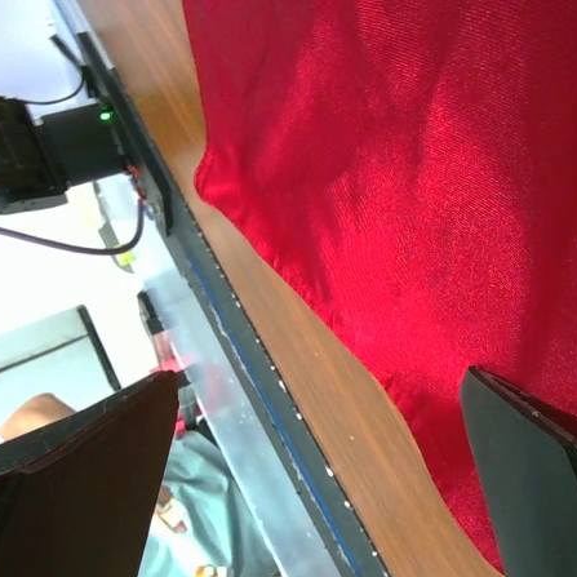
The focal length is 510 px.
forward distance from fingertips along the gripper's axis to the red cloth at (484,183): 13 millimeters
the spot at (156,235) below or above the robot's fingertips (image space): above
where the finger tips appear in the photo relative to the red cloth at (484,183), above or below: below
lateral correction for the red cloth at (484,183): right
